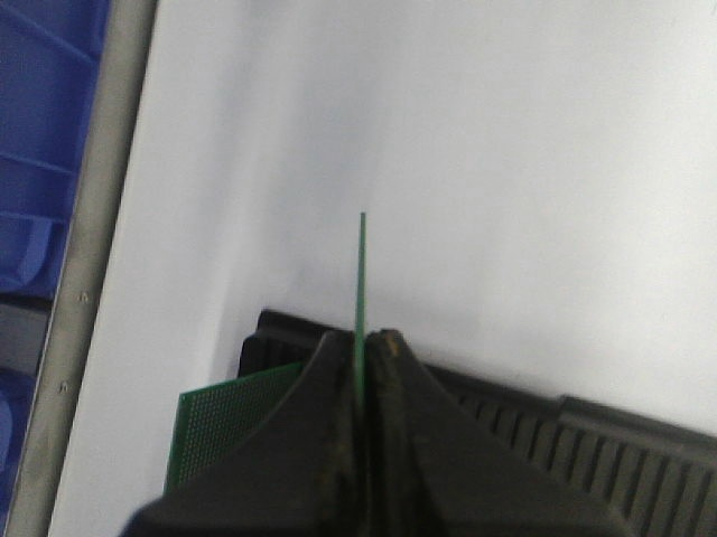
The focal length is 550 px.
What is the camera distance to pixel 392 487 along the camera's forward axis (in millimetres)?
79

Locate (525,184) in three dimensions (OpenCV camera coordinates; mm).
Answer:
(89, -32, 296)

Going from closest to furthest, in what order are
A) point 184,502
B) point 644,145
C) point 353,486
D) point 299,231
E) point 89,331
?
point 184,502 → point 353,486 → point 644,145 → point 299,231 → point 89,331

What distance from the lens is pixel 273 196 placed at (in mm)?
327

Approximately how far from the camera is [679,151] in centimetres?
27.9

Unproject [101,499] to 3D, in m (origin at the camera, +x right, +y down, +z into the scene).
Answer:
(-0.160, 0.158, 0.343)

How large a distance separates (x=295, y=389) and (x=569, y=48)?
0.875ft

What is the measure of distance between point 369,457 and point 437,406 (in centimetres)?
2.0

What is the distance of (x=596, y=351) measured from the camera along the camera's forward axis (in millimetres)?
284

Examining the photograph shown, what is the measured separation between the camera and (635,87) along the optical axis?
11.21 inches

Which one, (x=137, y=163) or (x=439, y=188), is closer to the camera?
(x=439, y=188)

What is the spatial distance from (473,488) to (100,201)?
1.060 ft

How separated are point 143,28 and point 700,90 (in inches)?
12.35

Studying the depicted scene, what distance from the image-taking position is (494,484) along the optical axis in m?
0.062

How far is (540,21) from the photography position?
296 millimetres

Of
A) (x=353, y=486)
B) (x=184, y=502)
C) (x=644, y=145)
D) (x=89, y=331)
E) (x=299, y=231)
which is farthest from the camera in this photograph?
(x=89, y=331)

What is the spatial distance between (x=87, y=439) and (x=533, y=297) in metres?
0.283

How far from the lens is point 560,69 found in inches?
11.55

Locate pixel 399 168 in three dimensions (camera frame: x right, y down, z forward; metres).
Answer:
(0.023, -0.043, 0.311)

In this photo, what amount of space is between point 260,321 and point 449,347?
11.0 cm

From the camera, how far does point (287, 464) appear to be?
0.066 m

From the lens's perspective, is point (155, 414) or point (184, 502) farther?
point (155, 414)

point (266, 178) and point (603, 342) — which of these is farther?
point (266, 178)
